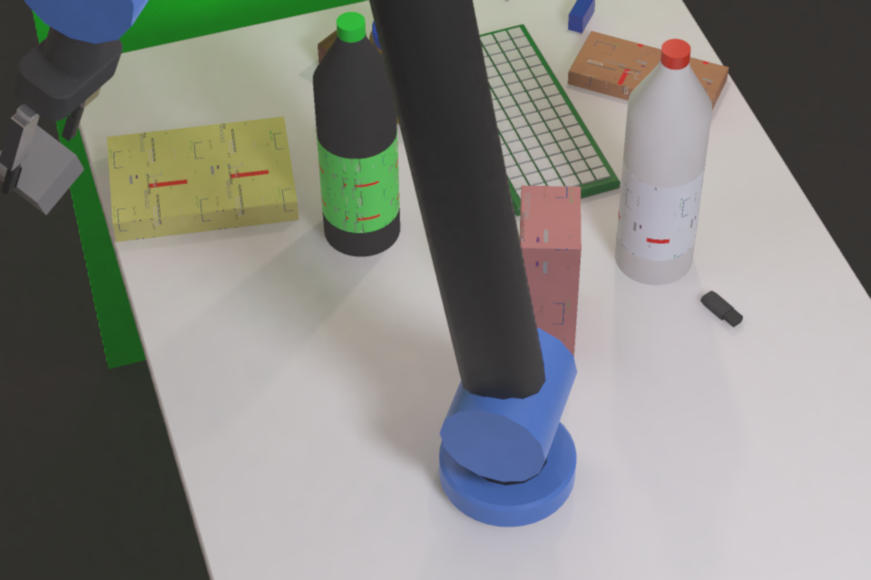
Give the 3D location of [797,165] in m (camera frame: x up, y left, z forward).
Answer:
(0.228, -0.662, 3.570)

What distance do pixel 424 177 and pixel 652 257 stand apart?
54.2cm

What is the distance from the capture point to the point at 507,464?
190.1 centimetres

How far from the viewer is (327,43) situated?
94.37 inches

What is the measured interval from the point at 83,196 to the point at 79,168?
107.4 cm

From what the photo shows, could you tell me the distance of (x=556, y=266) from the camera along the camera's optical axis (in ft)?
6.585

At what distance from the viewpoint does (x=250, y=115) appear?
7.789 feet

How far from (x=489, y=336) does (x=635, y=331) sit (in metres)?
0.380

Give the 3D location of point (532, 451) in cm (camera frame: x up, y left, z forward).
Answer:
(-15.5, -9.3, 187.3)

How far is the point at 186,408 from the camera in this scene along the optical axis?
2.073 metres

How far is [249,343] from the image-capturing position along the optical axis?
6.995 feet

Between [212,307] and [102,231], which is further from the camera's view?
[102,231]

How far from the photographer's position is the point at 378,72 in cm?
204.4

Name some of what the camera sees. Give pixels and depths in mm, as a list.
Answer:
- keyboard [539,120]: 2338 mm
- bottle [357,143]: 2083 mm

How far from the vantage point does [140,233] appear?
2.231 metres

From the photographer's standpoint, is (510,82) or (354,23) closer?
(354,23)

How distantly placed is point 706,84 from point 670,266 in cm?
31.1

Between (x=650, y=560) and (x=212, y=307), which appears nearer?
(x=650, y=560)
